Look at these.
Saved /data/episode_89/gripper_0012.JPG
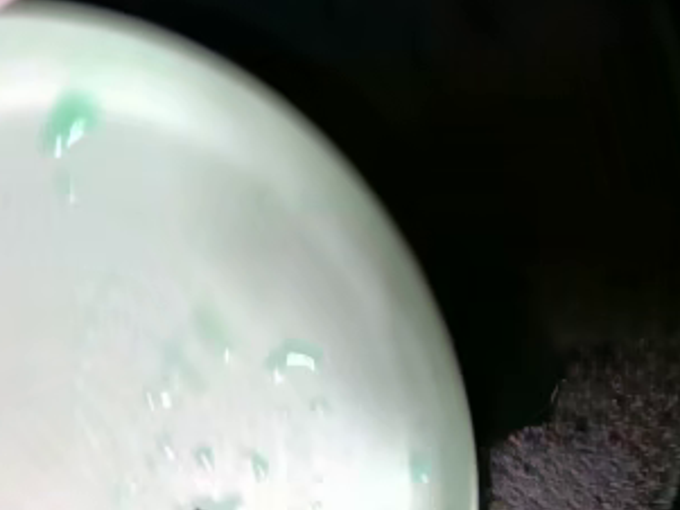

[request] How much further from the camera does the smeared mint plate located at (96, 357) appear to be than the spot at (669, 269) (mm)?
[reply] 22 mm.
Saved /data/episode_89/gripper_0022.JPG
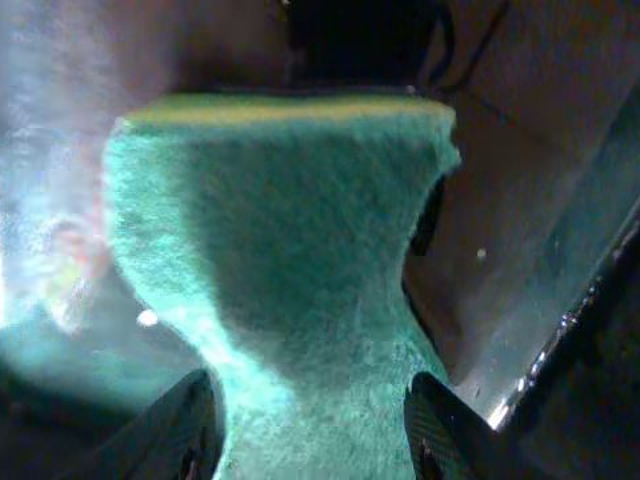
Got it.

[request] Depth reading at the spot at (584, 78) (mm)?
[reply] 100 mm.
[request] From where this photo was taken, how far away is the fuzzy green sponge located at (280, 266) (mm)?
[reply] 91 mm.
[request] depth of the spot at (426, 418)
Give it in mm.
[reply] 80 mm.
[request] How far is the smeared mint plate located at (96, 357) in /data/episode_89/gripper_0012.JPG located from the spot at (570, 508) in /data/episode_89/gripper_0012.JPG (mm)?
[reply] 107 mm.
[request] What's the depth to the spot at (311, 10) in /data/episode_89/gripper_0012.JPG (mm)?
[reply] 159 mm.
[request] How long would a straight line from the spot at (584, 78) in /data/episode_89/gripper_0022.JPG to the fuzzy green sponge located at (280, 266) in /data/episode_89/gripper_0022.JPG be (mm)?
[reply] 81 mm.
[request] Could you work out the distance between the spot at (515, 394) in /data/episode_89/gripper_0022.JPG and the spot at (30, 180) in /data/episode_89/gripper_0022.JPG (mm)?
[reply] 158 mm.
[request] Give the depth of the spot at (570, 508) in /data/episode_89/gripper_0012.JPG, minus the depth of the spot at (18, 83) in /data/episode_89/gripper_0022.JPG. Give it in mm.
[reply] 45 mm.
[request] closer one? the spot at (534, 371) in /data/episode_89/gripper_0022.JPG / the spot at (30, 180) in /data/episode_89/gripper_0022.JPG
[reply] The spot at (30, 180) in /data/episode_89/gripper_0022.JPG.
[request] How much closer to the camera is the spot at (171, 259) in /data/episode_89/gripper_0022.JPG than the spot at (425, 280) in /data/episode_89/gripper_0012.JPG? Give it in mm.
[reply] 65 mm.
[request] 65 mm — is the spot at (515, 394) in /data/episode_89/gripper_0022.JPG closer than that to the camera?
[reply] No.
